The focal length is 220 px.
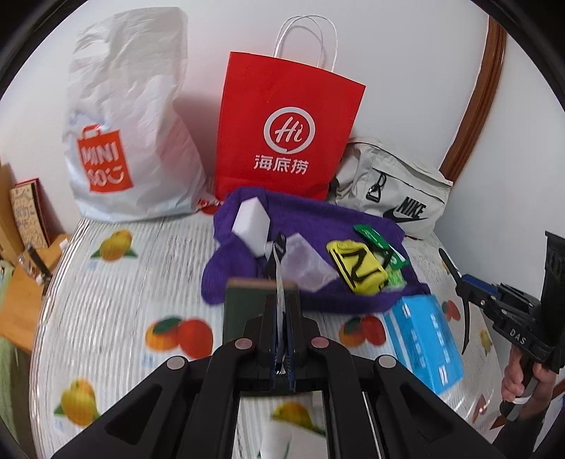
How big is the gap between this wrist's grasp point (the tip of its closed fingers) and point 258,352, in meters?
0.060

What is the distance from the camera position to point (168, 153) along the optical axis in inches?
9.66

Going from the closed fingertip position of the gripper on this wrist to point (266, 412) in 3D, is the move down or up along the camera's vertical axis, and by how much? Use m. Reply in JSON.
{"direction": "down", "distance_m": 0.146}

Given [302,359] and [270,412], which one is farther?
[270,412]

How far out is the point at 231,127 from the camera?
0.300 metres

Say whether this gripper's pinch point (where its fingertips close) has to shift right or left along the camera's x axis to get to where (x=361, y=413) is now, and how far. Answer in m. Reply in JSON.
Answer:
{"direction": "right", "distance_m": 0.022}

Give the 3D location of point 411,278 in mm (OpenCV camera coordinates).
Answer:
(242, 61, 341)

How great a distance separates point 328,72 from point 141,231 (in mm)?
392

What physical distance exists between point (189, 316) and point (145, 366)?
0.283 ft

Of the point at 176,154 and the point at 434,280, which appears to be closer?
the point at 176,154

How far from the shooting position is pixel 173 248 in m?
0.301

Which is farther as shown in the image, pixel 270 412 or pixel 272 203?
pixel 272 203

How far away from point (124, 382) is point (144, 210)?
24.5 cm

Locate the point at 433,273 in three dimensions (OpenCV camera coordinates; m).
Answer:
(0.363, 0.067, 0.413)

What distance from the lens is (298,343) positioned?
0.240 ft

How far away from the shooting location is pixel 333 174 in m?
0.402

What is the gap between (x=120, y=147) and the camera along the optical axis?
0.192 m

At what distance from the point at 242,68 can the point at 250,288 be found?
0.298 m

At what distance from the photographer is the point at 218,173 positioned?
0.362m

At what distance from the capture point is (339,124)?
32.3 centimetres

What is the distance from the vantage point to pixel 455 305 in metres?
0.358

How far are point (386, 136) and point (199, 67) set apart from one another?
480 millimetres

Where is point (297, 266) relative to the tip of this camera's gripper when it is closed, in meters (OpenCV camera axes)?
(0.027, -0.003, 0.194)

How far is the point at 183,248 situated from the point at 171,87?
0.752 feet

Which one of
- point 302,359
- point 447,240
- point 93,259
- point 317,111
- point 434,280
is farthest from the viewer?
point 447,240

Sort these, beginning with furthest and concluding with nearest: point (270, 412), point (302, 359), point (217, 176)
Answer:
point (217, 176) > point (270, 412) > point (302, 359)

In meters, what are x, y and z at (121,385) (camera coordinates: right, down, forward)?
(-0.174, 0.155, 0.153)
